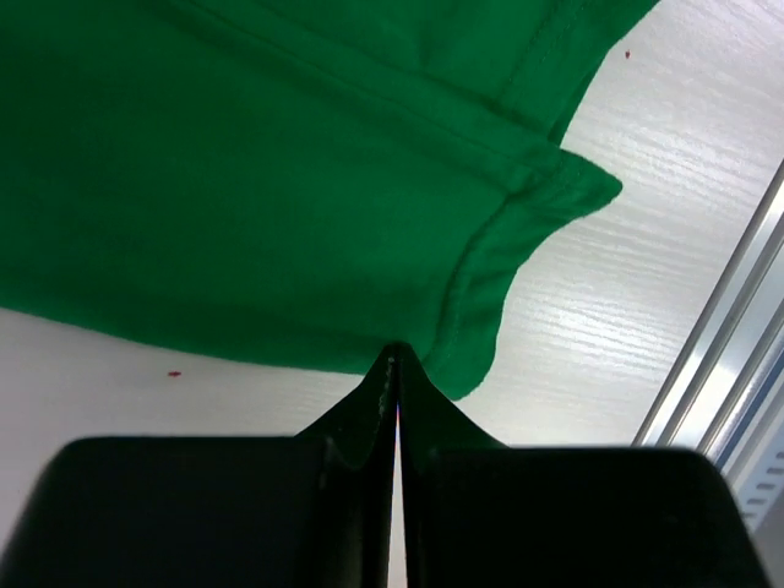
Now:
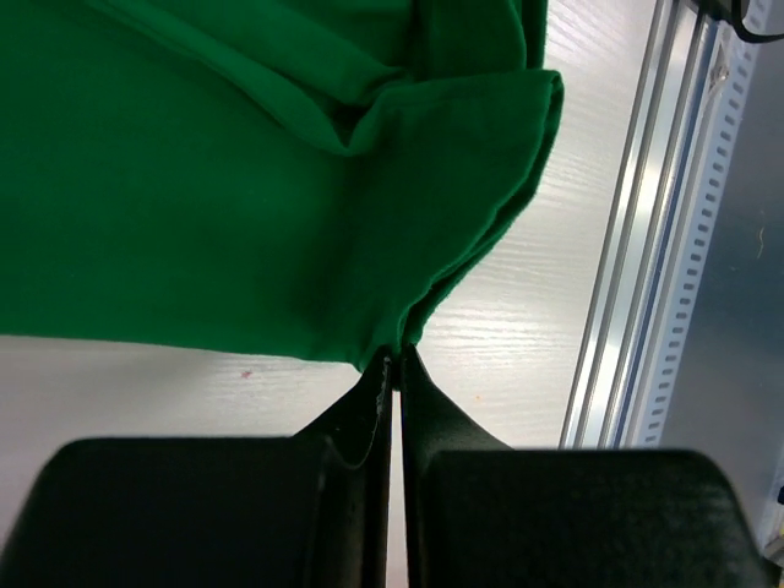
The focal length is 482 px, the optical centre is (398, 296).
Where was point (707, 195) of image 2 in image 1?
out of view
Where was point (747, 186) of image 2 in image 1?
out of view
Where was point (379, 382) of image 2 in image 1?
on the gripper
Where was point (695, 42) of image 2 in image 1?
out of view
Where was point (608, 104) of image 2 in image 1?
[765, 104]
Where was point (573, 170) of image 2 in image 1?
[684, 192]
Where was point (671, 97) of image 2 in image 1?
out of view
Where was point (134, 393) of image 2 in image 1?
[36, 371]
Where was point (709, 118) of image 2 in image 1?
out of view
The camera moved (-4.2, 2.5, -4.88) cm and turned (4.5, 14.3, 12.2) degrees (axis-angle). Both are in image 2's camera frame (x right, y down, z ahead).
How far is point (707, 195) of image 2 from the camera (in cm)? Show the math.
Match in image 1: out of view, so can't triangulate
Estimated depth ≈ 34.3 cm
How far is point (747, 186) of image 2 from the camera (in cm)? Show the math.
Match in image 1: out of view, so can't triangulate
Estimated depth ≈ 38.0 cm
